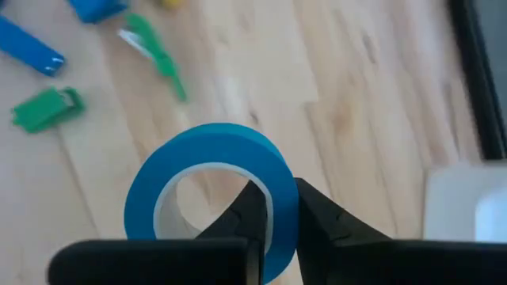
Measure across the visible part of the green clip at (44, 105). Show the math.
Actual size ~ 2.4 cm
Edges: (39, 93), (53, 125)
Size in pixels = sqrt((53 - 39)**2 + (125 - 93)**2) = 35 px
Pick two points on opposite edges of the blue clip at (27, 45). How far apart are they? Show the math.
Actual size ~ 1.7 cm
Edges: (19, 59), (33, 37)
Size in pixels = sqrt((33 - 19)**2 + (59 - 37)**2) = 26 px
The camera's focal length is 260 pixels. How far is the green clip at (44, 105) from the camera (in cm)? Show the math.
Distance from the camera = focal length * actual size / size in pixels = 260 * 2.4 / 35 = 17.8 cm
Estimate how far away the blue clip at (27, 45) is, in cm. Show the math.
Distance from the camera = focal length * actual size / size in pixels = 260 * 1.7 / 26 = 17.0 cm
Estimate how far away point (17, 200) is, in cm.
17.8
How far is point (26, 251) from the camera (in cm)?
17.8
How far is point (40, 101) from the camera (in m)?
0.167
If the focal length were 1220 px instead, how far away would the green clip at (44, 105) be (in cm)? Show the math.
Distance from the camera = focal length * actual size / size in pixels = 1220 * 2.4 / 35 = 83.7 cm
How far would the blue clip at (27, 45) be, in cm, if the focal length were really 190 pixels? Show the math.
Distance from the camera = focal length * actual size / size in pixels = 190 * 1.7 / 26 = 12.4 cm
